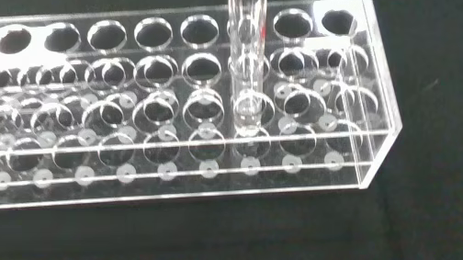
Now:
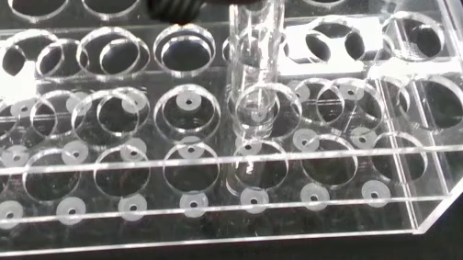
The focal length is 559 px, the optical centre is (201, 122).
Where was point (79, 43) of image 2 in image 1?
[134, 67]
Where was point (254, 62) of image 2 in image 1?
[246, 78]
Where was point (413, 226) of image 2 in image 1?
[359, 182]
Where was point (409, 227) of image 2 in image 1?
[356, 183]
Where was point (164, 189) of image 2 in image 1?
[189, 159]
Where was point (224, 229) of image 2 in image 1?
[230, 185]
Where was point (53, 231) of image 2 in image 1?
[116, 187]
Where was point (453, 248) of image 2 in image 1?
[385, 197]
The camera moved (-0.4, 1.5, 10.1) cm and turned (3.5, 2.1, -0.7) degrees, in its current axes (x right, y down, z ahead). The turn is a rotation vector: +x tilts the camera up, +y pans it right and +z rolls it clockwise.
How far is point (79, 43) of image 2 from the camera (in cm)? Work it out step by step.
Match in image 1: (134, 67)
Lens distortion: small
Corrected for the turn = (134, 67) rotated by (-3.5, -2.1, 0.7) degrees = (114, 100)
Disparity in y = 100 - 43 = 57 px
Pixels from centre = 100 - 122 = -22 px
Depth = (focal length * move down - pixels from centre * move ahead) / disparity = (559 * 1.5 - (-22) * 10.1) / 57 = (838.5 - (-222.2)) / 57 = 1060.7 / 57 = 18.6 cm
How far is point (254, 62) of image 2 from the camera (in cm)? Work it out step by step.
Match in image 1: (246, 78)
Lens distortion: small
Corrected for the turn = (246, 78) rotated by (-3.5, -2.1, 0.7) degrees = (226, 113)
Disparity in y = 113 - 62 = 51 px
Pixels from centre = 113 - 122 = -9 px
Depth = (focal length * move down - pixels from centre * move ahead) / disparity = (559 * 1.5 - (-9) * 10.1) / 51 = (838.5 - (-90.9)) / 51 = 929.4 / 51 = 18.2 cm
